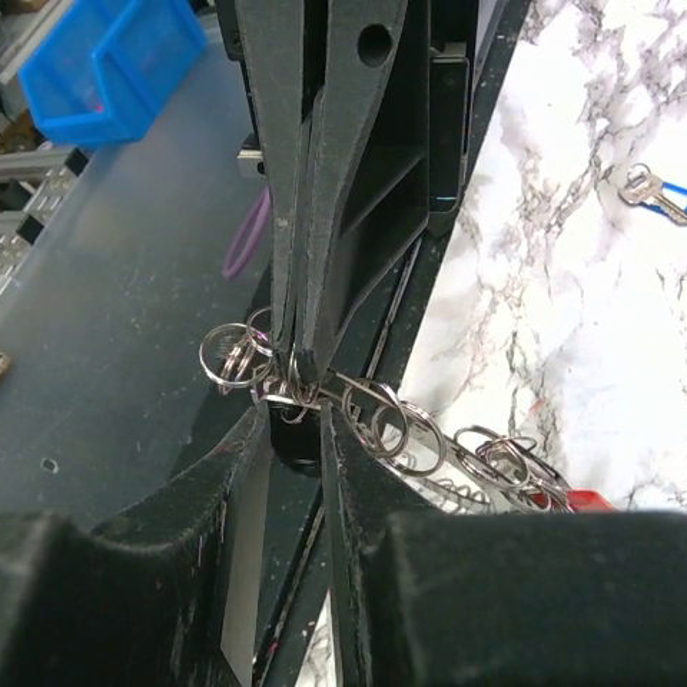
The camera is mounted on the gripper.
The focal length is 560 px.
Q: How far would the fingers have to move in a straight line to touch the silver key, in cm?
A: 35.0 centimeters
